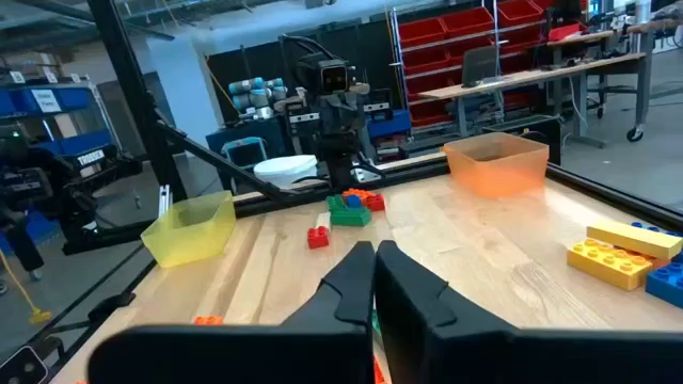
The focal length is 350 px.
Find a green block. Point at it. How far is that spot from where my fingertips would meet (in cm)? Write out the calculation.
Where the fingertips would meet: at (375, 254), depth ~ 10.9 cm
Green block: at (352, 217), depth ~ 59.5 cm
Forward = object depth - fingertip depth = 59.5 - 10.9 = 48.6 cm
Right of the fingertips ~ 0.9 cm
Down from the fingertips ~ 1.9 cm
Distance = sqrt(forward**2 + right**2 + down**2) = sqrt(48.6**2 + 0.9**2 + 1.9**2) = 48.6 cm
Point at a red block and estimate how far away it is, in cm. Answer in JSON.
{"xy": [318, 234], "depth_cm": 55.5}
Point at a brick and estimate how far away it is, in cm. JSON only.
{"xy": [622, 270], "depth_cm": 32.8}
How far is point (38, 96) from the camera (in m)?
3.527
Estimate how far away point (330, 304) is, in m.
0.065
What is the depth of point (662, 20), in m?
2.836
